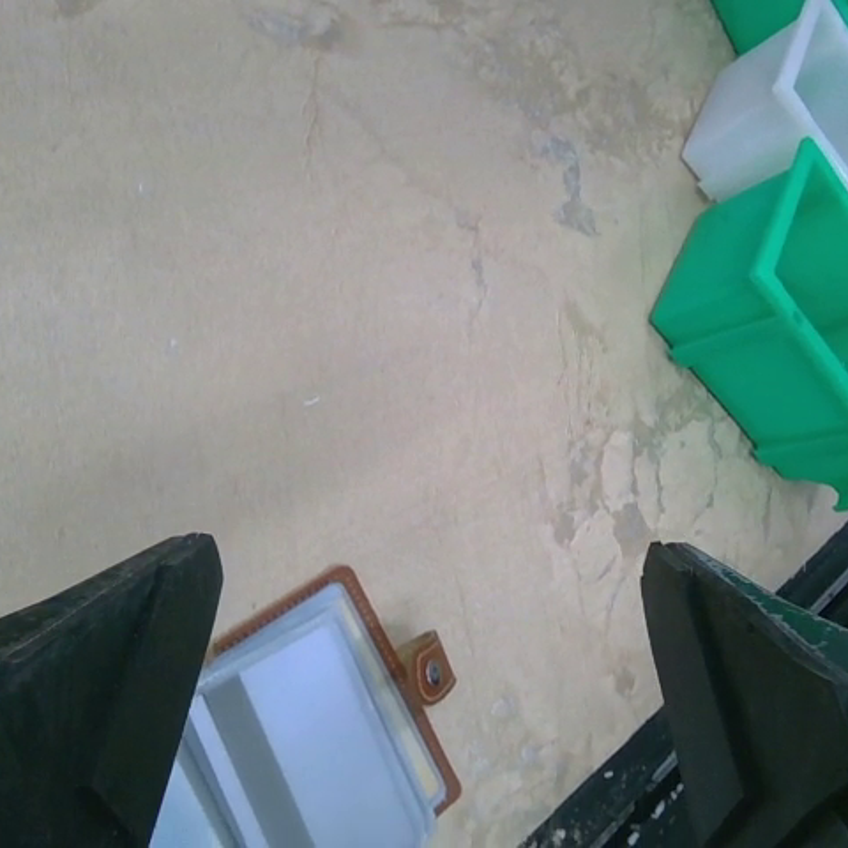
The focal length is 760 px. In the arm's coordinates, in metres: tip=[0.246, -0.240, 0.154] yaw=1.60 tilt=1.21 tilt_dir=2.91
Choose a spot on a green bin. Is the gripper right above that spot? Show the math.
Green bin: at (787, 317)
Going straight down, the gripper lands at: (205, 597)
Error right in the picture ≈ 0.242 m
Error up in the picture ≈ 0.140 m
Picture right, in the arm's axes = (cos(yaw), sin(yaw)) = (cos(1.60), sin(1.60)) = (-0.029, 1.000)
Picture up, in the arm's axes = (-sin(yaw), cos(yaw)) = (-1.000, -0.029)
Move = error right × picture right + error up × picture up = 0.242 × (-0.029, 1.000) + 0.140 × (-1.000, -0.029) = (-0.147, 0.238) m
New position = tip + move = (0.246, -0.240) + (-0.147, 0.238) = (0.099, -0.002) m
Length of the move = √((-0.147)² + 0.238²) = 0.280 m
Lined up (within 0.02 m)? 0.280 ≥ 0.02, so no
